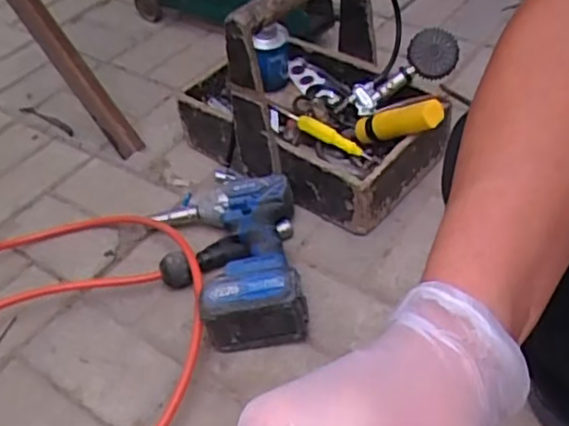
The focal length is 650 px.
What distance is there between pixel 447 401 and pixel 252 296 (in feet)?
1.650

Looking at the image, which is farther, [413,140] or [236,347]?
[413,140]

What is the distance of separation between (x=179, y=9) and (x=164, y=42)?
93 mm

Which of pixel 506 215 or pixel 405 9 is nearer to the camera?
pixel 506 215

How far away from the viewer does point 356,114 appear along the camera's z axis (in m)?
0.907

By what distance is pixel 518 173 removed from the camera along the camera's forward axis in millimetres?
266

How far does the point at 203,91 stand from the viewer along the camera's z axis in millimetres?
942

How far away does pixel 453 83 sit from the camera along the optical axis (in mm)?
1042

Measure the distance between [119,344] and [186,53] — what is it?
23.19 inches

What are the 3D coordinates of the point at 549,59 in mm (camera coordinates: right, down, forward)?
(121, -70, 289)

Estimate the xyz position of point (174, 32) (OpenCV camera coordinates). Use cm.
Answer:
(-20.2, -33.1, 118.6)

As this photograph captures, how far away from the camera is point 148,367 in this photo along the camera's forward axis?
747 mm

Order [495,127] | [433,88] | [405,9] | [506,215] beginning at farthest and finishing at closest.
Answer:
[405,9]
[433,88]
[495,127]
[506,215]

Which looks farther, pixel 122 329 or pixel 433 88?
pixel 433 88

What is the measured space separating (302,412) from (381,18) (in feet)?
3.417

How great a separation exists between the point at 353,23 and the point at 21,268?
0.547m

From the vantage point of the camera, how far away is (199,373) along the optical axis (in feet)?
2.432

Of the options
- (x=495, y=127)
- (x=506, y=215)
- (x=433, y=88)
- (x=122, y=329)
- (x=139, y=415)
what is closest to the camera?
(x=506, y=215)

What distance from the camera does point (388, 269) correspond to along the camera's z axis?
80.6cm

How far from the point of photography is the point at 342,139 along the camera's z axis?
87.9cm

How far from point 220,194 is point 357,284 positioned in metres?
0.208

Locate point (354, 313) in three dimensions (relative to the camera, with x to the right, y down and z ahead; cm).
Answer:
(8.3, 11.9, 76.7)

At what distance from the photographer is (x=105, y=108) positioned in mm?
967
